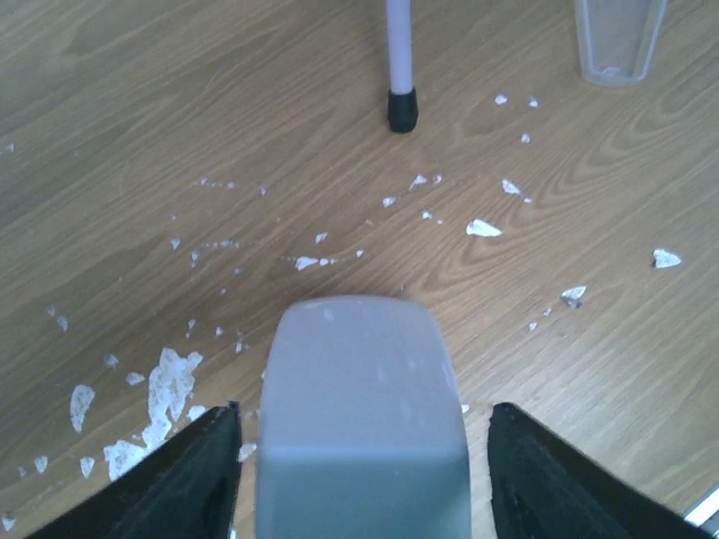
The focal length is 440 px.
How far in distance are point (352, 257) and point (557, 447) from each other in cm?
21.5

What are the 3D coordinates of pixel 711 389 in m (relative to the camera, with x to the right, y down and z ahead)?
(0.220, 0.071, 0.271)

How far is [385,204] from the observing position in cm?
28.5

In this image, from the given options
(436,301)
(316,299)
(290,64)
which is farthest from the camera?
(290,64)

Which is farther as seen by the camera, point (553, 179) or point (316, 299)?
point (553, 179)

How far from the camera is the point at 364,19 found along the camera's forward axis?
30.3cm

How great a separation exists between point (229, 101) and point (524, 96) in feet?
0.651

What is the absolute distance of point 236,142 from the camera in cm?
29.0

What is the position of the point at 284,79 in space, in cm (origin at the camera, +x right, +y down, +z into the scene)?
(-4.9, -13.2, 29.6)

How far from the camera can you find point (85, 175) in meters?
0.285

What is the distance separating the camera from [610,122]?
0.295 metres

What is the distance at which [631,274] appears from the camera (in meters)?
0.280

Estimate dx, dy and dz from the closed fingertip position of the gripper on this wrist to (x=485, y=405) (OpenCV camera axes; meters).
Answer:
(0.077, 0.046, 0.173)

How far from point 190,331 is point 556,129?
0.272m

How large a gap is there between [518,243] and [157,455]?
25.6 cm

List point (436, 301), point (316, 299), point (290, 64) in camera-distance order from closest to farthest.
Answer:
point (316, 299), point (436, 301), point (290, 64)

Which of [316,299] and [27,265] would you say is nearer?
[316,299]

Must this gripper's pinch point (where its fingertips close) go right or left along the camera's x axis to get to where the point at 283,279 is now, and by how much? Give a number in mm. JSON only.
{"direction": "left", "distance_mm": 47}

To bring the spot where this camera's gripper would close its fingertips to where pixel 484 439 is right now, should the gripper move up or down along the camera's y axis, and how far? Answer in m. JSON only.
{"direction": "down", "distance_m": 0.066}

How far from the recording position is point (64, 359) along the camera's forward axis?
0.882ft

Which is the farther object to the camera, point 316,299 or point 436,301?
point 436,301

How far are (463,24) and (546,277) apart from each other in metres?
0.184

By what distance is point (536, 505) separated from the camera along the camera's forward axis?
2.98 inches

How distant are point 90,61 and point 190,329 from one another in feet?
0.647

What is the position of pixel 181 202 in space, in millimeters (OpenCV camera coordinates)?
(-114, -46, 284)

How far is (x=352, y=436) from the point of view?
0.081 meters

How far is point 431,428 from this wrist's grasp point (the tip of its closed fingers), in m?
0.019
